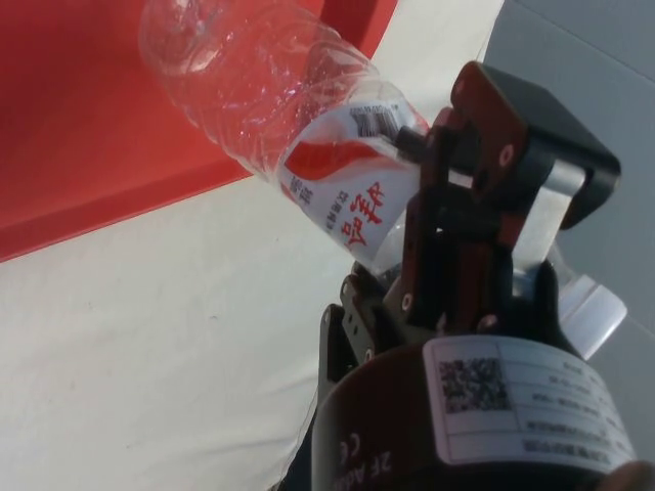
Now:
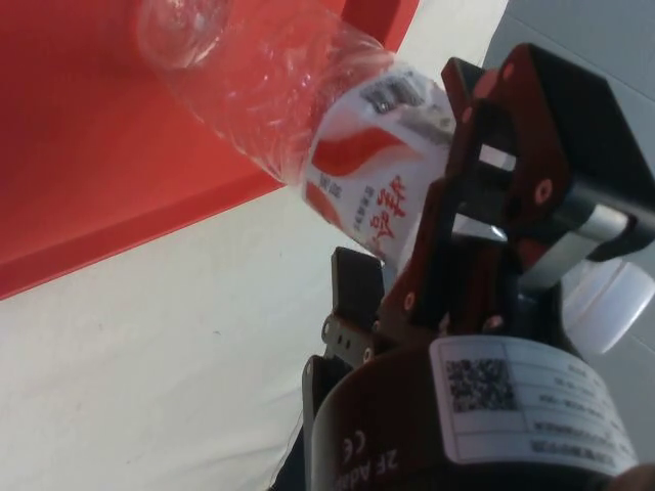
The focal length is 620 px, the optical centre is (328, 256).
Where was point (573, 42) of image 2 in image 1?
[584, 42]
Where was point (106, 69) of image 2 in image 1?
[68, 58]
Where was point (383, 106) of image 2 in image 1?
moved
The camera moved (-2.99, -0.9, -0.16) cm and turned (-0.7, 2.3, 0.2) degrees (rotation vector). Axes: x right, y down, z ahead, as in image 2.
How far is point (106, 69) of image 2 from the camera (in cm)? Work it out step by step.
In image 1: (68, 58)
Lens distortion: small
Corrected for the turn = (68, 58) rotated by (0.7, -2.3, -0.2) degrees = (36, 47)
Shift in x = 36 − 106 = -70 px
Pixels from centre = 36 − 328 = -292 px
Depth = (focal length × move right − pixels from centre × move ahead) ÷ shift = (620 × (-2.99) − (-292) × (-0.16)) ÷ (-70) = (-1853.8 − 46.72) ÷ (-70) = -1900.52 ÷ (-70) = 27.2 cm
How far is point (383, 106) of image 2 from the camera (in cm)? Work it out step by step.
In image 1: it moved, so can't triangulate
Depth by eye ≈ 21.6 cm
